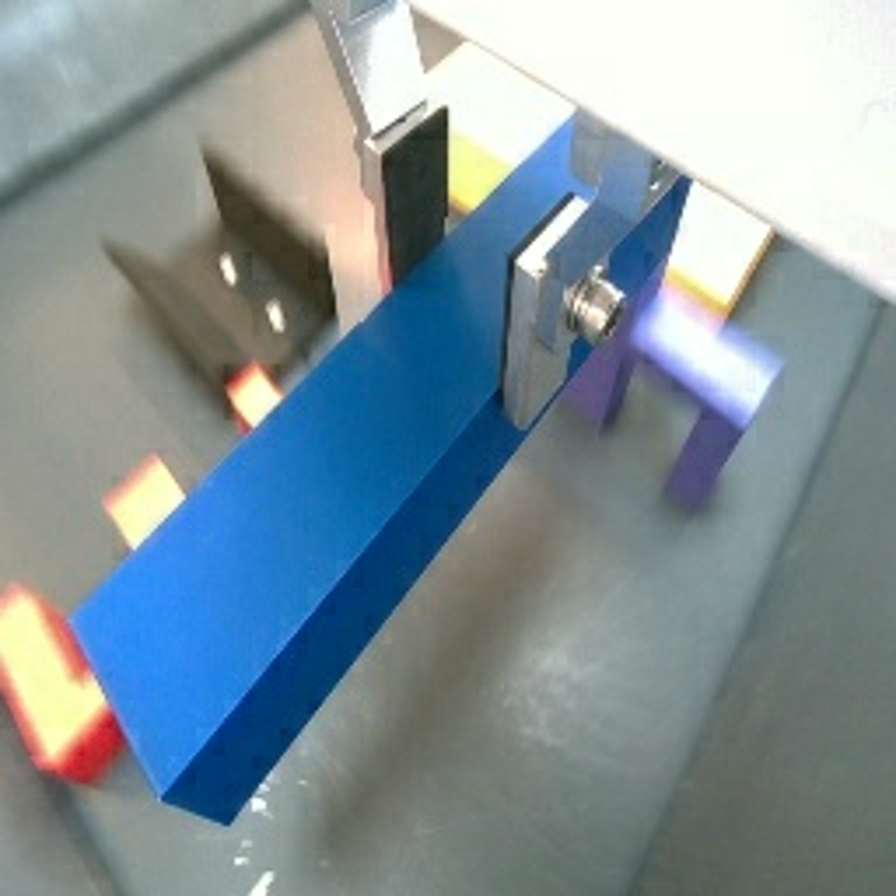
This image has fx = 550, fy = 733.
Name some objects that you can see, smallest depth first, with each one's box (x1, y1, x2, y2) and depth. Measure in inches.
orange block: [0, 584, 126, 784], 8.9 in
purple bridge block: [567, 273, 784, 511], 10.1 in
orange block: [105, 455, 186, 550], 10.8 in
orange block: [228, 364, 284, 434], 11.8 in
yellow block: [665, 186, 774, 318], 12.2 in

